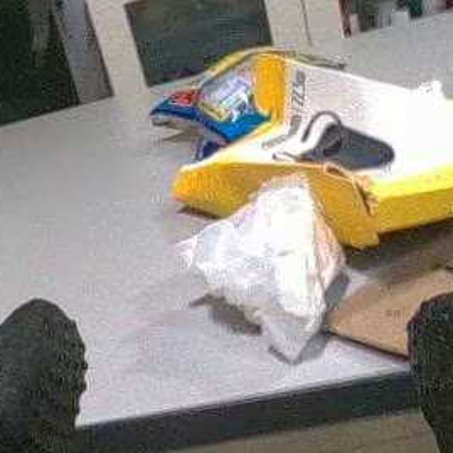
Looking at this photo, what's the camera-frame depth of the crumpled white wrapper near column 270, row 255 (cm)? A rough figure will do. The crumpled white wrapper near column 270, row 255 sits about 25 centimetres away.
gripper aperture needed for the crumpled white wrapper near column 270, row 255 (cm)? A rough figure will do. Probably around 5 centimetres.
